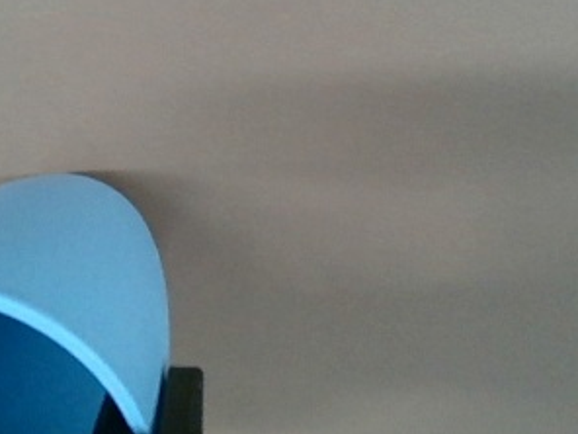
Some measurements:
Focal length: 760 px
How far does the spot at pixel (248, 296) lie from the point of view of this shot? I need it in m. Return JSON.
=> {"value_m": 0.243}
For this image, determine the depth of the spot at pixel (36, 161). I need it in m. Return JSON.
=> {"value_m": 0.222}
Distance of the spot at pixel (467, 309) relative to the spot at pixel (36, 161)? I need it in m. Return JSON.
=> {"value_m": 0.143}
What's the depth of the spot at pixel (6, 354) in this frame? I need it in m. Return JSON.
=> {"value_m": 0.197}
